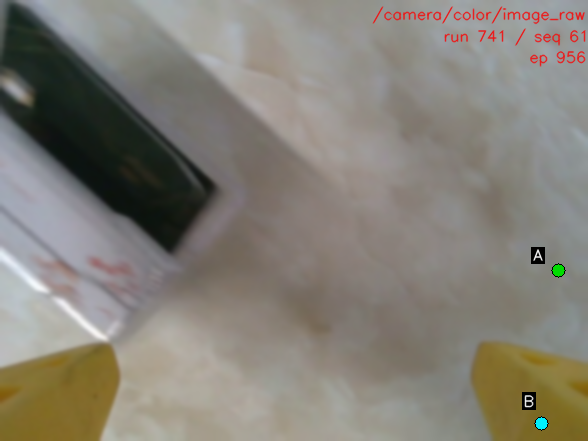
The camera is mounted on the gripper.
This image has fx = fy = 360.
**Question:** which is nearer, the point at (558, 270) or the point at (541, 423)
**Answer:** point at (541, 423)

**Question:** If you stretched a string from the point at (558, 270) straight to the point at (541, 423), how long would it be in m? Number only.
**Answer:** 0.193

